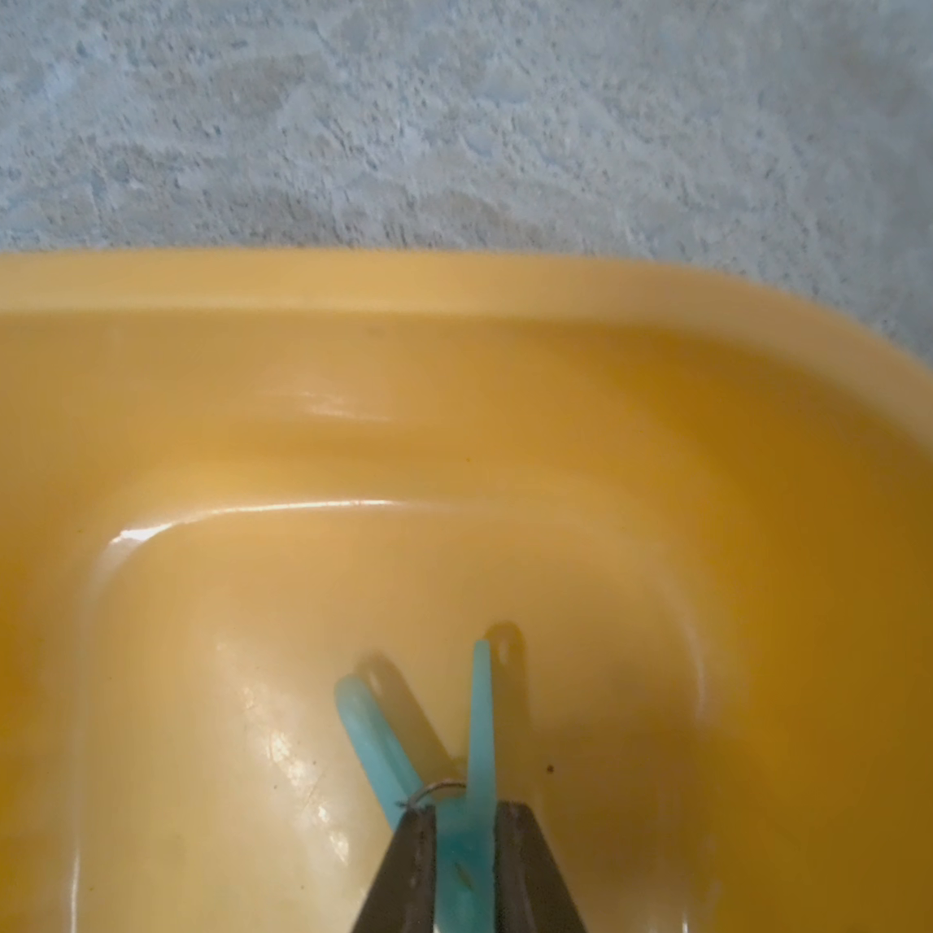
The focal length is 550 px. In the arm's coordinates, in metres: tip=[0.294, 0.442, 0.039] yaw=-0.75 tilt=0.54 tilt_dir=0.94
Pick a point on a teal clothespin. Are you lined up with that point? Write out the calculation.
Teal clothespin: pixel (480, 719)
Going straight down, the gripper lands at: (472, 803)
Offset right in the picture ≈ 0.001 m
Offset up in the picture ≈ 0.015 m
Picture right, in the arm's axes = (cos(yaw), sin(yaw)) = (cos(-0.75), sin(-0.75)) = (0.732, -0.682)
Picture up, in the arm's axes = (-sin(yaw), cos(yaw)) = (0.682, 0.732)
Move = offset right × picture right + offset up × picture up = 0.001 × (0.732, -0.682) + 0.015 × (0.682, 0.732) = (0.011, 0.010) m
Target = tip + move = (0.294, 0.442) + (0.011, 0.010) = (0.305, 0.452) m
Length of the move = √(0.011² + 0.010²) = 0.015 m
Lined up (within 0.02 m)? 0.015 < 0.02, so yes
